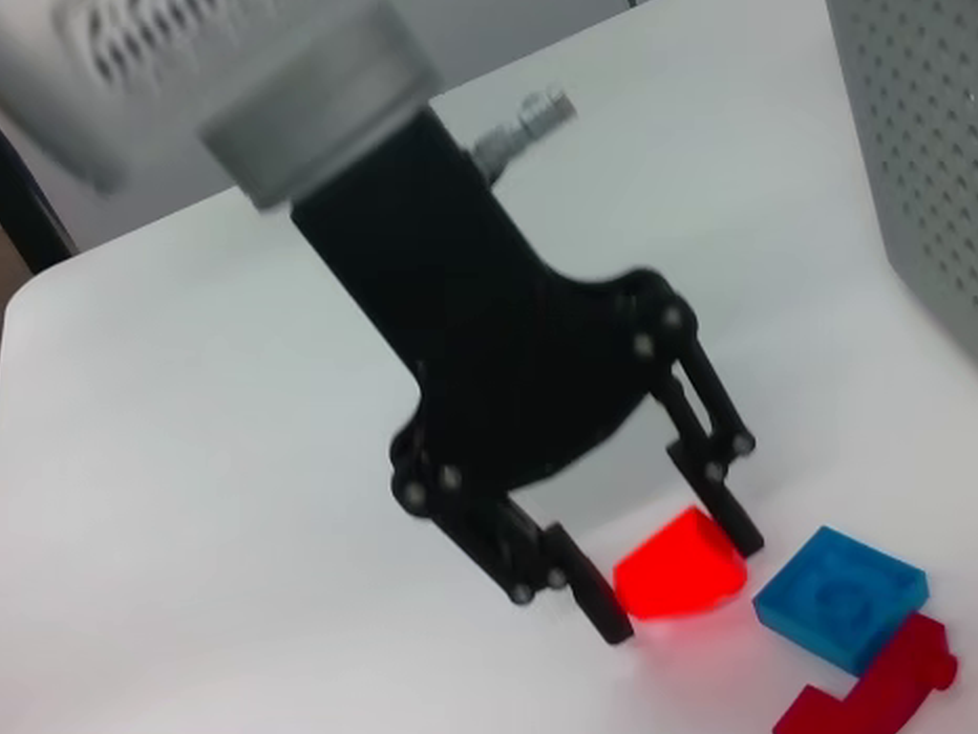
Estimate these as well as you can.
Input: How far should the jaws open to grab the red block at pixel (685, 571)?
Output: Looks like 2.4 centimeters.
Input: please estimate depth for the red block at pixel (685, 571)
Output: It's about 35.1 centimeters away.
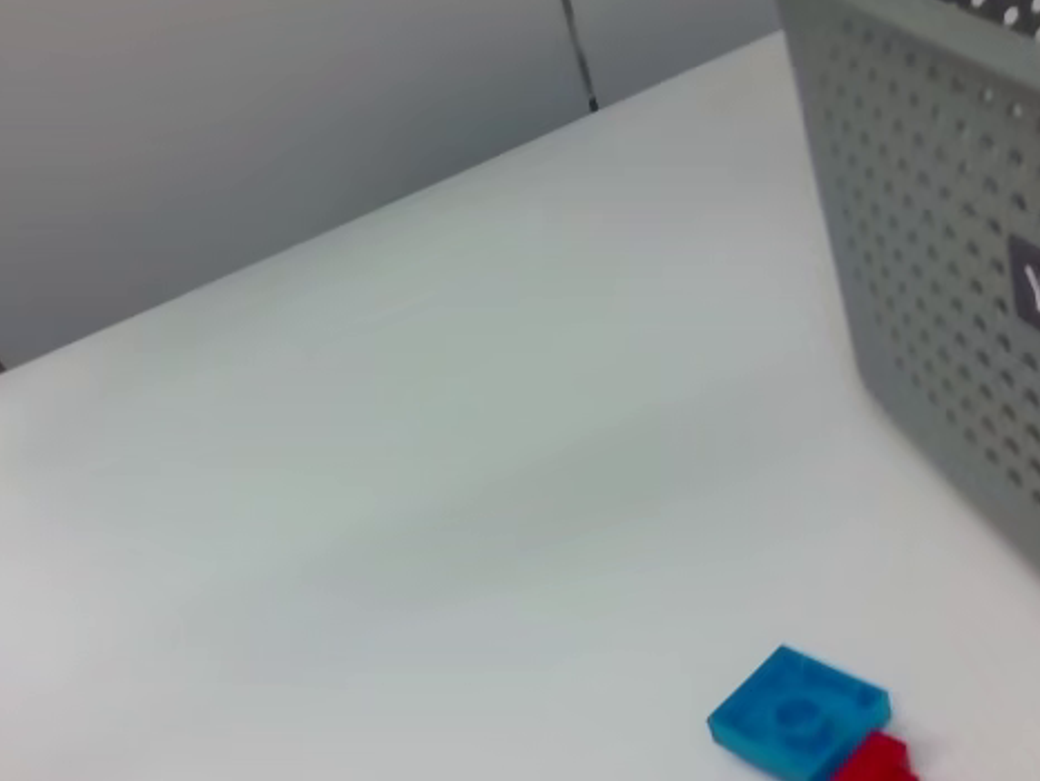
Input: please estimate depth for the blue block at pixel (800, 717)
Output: It's about 34.3 centimeters away.
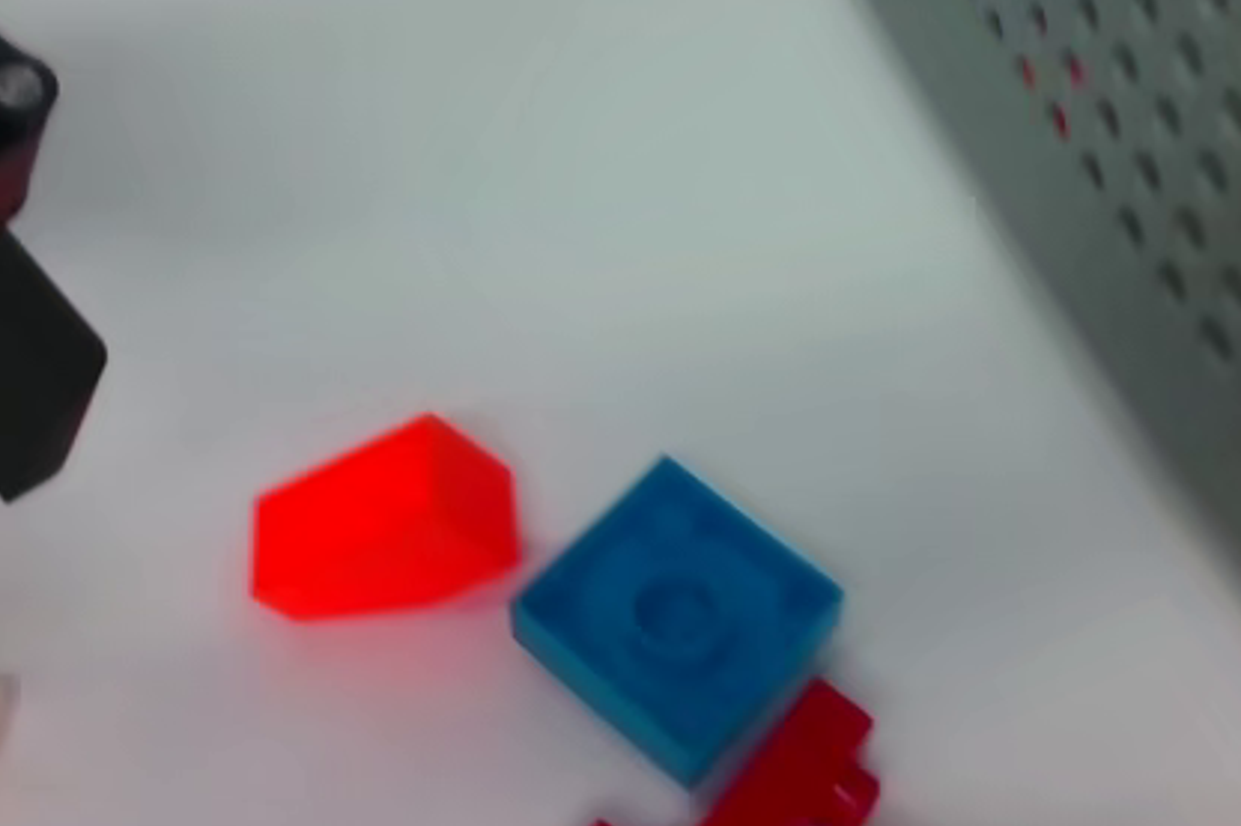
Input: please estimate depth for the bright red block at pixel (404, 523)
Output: It's about 23.9 centimeters away.
